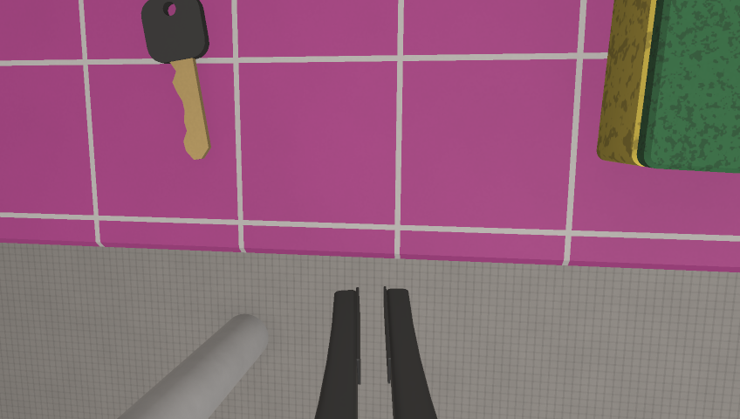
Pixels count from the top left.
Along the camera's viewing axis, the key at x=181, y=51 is 15 cm out.
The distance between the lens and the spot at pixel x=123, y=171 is 16 cm.
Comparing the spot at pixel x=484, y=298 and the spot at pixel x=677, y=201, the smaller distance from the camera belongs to the spot at pixel x=677, y=201.
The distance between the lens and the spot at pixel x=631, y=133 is 12 cm.
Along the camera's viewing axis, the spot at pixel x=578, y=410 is 93 cm out.
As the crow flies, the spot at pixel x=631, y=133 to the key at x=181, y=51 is 12 cm.
